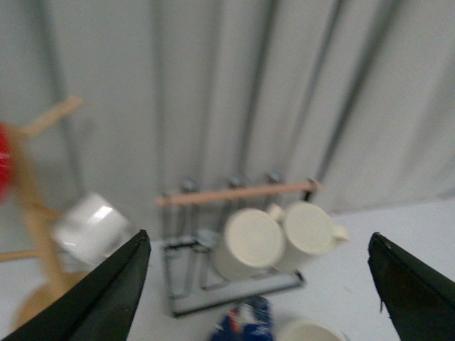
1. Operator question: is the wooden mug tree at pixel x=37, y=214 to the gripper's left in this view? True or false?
True.
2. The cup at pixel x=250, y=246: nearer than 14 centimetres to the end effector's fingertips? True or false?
False.
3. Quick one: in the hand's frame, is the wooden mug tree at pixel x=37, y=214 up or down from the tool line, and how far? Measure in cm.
10.6 centimetres down.
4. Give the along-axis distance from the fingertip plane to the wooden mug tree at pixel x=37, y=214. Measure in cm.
14.7 centimetres.
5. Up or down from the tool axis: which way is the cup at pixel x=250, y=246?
Down.
